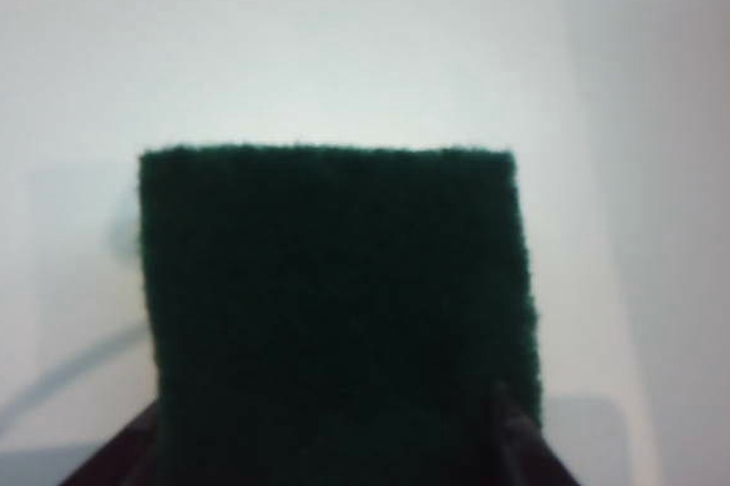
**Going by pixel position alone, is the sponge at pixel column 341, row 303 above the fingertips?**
yes

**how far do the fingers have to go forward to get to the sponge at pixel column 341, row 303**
0.01 meters

